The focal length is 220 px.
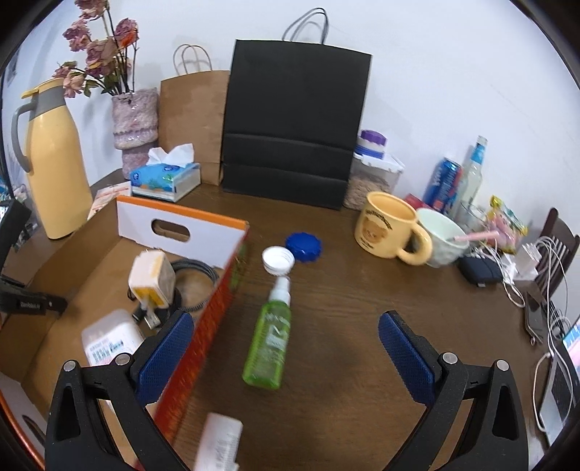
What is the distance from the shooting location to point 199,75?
0.351 metres

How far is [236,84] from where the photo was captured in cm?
32.1

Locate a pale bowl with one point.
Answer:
(442, 237)

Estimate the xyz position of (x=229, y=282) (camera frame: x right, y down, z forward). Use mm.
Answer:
(-55, 35, 209)

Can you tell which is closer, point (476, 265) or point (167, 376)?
point (167, 376)

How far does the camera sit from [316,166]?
39.9 cm

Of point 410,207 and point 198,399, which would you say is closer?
point 198,399

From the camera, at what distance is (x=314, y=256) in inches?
12.28

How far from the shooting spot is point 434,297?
28.1 centimetres

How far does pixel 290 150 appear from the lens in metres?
0.387

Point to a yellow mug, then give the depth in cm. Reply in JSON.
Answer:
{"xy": [390, 225], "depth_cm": 30.5}

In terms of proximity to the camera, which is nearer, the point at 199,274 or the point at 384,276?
the point at 199,274

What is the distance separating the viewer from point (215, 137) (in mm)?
419

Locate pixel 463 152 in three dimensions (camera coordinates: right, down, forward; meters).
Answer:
(0.461, -0.243, 0.404)

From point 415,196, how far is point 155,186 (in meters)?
0.595

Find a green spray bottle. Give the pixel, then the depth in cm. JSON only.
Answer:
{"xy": [270, 337], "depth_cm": 18.4}

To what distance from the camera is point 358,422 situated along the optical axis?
0.488 ft

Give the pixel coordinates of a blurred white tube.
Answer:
(217, 442)

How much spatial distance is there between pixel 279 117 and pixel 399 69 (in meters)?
0.308

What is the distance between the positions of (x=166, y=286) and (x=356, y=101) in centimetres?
39.4

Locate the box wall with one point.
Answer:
[217,308]

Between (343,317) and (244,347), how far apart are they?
4.58 inches

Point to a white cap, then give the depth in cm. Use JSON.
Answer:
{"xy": [278, 259], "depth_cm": 28.6}
